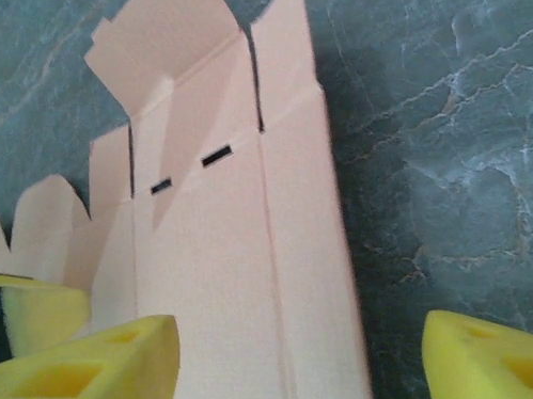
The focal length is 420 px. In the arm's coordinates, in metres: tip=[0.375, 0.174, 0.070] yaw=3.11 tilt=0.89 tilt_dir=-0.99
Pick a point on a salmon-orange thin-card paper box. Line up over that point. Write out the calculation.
Salmon-orange thin-card paper box: at (212, 228)
Spot straight below the gripper: (390, 314)
Gap right in the picture ~ -0.074 m
Gap up in the picture ~ 0.031 m
Picture right, in the arm's axes = (cos(yaw), sin(yaw)) = (cos(3.11), sin(3.11)) = (-1.000, 0.032)
Picture up, in the arm's axes = (-sin(yaw), cos(yaw)) = (-0.032, -1.000)
Move = gap right * picture right + gap up * picture up = -0.074 * (-1.000, 0.032) + 0.031 * (-0.032, -1.000) = (0.073, -0.033) m
Goal = tip + move = (0.375, 0.174) + (0.073, -0.033) = (0.448, 0.141) m
Length of the move = sqrt(0.073**2 + (-0.033)**2) = 0.080 m
Lined up already (within 0.02 m)? 0.080 >= 0.02, so no
